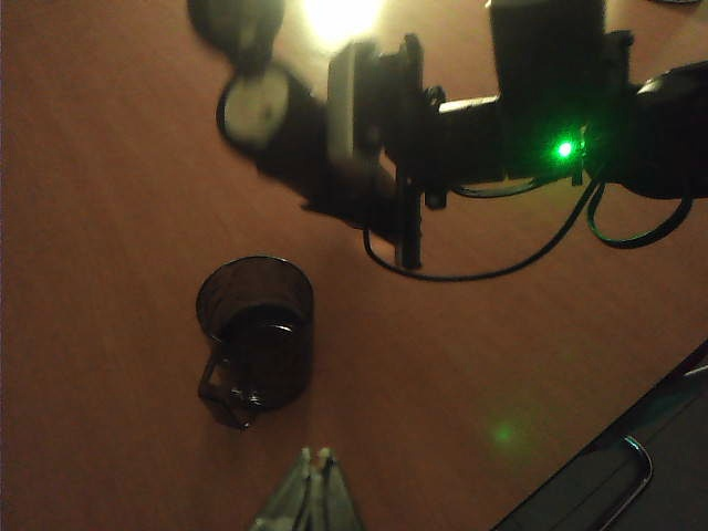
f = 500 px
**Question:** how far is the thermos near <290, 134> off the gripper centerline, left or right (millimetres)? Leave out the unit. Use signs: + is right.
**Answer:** -36

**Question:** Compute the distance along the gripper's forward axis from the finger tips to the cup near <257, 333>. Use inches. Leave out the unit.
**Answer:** 10.3

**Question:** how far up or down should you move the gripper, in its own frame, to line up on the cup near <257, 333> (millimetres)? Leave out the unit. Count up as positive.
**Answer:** -164

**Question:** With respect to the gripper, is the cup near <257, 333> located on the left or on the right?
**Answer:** left

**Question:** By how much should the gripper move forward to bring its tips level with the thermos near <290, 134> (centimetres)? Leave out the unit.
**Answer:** 23.1

